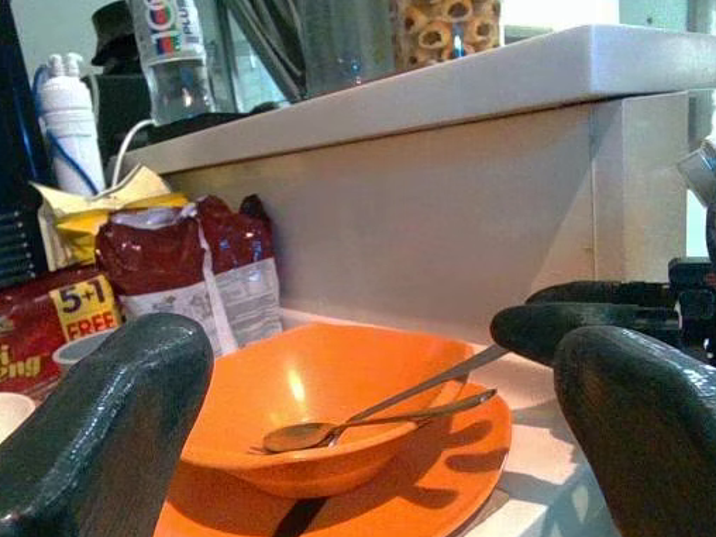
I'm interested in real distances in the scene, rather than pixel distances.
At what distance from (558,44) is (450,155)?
115 millimetres

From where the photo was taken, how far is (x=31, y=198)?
62.6cm

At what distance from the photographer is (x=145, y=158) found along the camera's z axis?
0.719 m

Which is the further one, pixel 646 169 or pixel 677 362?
pixel 646 169

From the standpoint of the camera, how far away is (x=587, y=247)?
0.356 meters

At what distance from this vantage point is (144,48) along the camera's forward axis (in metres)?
0.741

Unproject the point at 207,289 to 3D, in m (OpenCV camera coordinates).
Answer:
(-0.141, 0.020, 0.532)

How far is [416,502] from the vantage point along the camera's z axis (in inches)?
11.72

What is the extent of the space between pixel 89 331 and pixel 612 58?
0.436 meters

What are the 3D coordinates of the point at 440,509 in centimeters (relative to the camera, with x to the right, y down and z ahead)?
(4.2, 12.2, 28.6)

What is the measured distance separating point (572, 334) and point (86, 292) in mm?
468

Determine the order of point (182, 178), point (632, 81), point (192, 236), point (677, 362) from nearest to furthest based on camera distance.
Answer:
point (677, 362), point (632, 81), point (192, 236), point (182, 178)

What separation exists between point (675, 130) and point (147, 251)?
0.421 meters

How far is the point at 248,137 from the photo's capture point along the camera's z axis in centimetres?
54.6

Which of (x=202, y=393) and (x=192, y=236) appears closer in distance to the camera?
(x=202, y=393)

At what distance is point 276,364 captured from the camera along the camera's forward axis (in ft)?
1.375

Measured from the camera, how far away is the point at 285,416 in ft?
1.284

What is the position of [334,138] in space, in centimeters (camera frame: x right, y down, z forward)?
(-1.9, -10.3, 46.1)

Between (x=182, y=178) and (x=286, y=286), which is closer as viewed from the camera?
(x=286, y=286)

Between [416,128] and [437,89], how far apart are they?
0.122 feet

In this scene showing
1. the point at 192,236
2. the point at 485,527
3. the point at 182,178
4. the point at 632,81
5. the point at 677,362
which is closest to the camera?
the point at 677,362

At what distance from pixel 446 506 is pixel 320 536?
6.5cm

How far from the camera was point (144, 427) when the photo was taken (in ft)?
0.239
